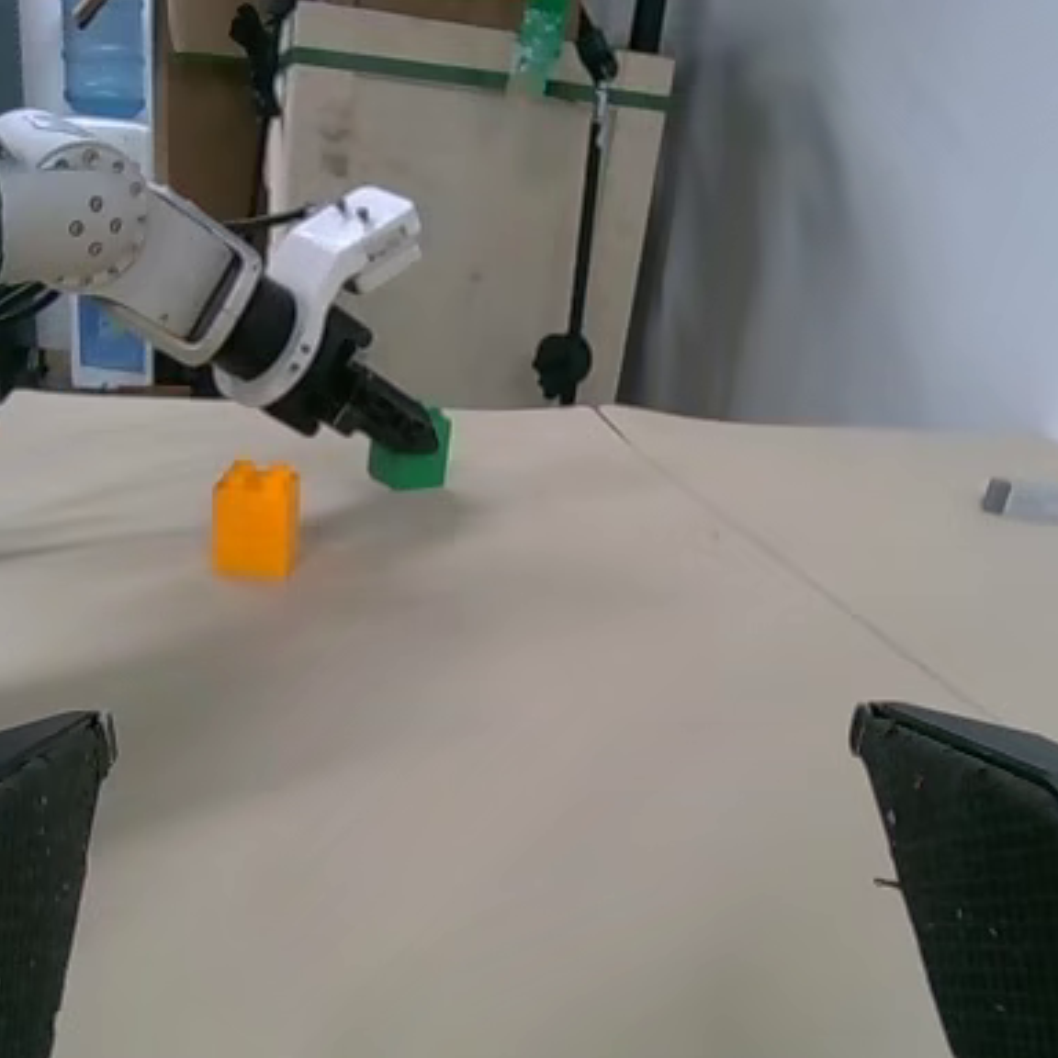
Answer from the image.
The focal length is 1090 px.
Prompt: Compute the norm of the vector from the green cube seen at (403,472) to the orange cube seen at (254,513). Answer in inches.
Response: I'd say 5.7 inches.

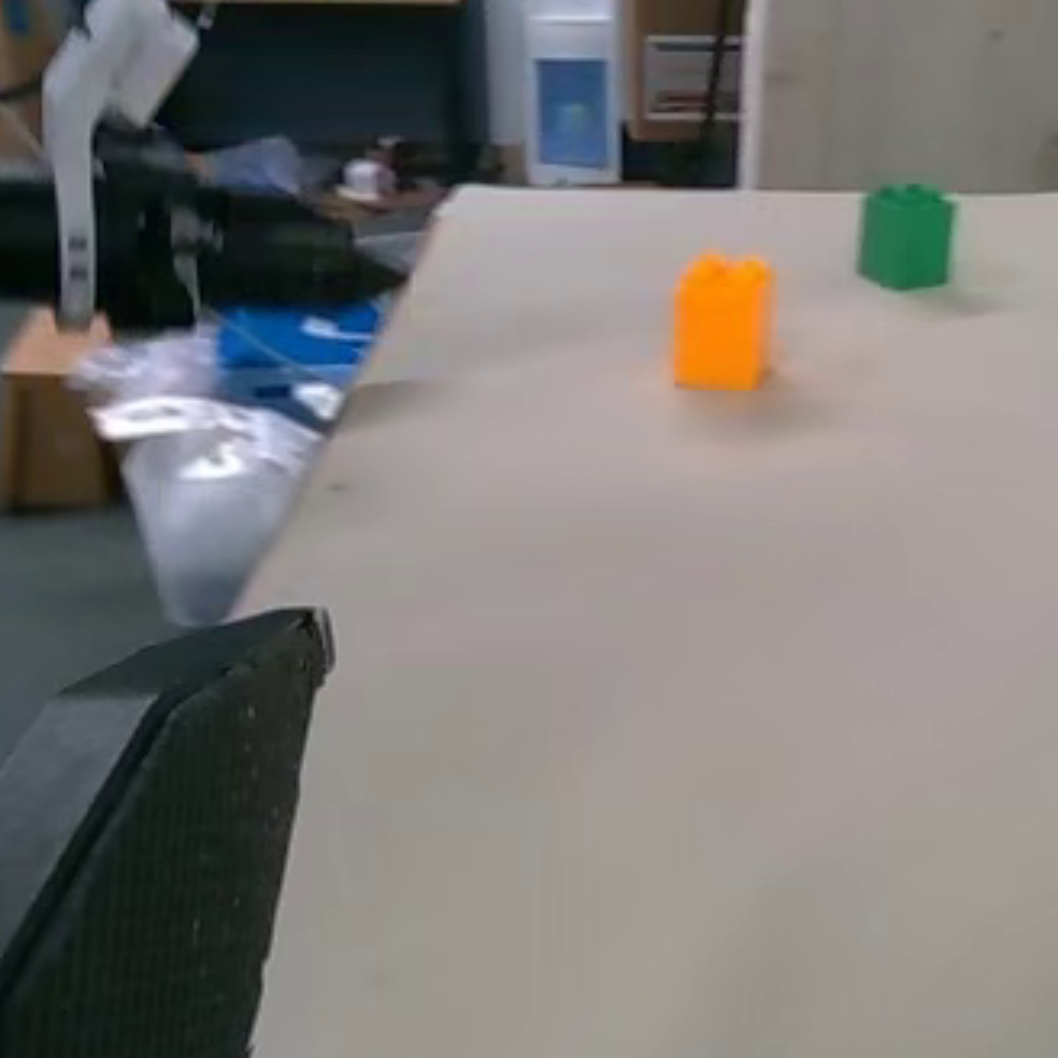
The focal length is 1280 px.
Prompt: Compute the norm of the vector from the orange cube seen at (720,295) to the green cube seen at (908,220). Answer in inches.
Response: I'd say 5.9 inches.

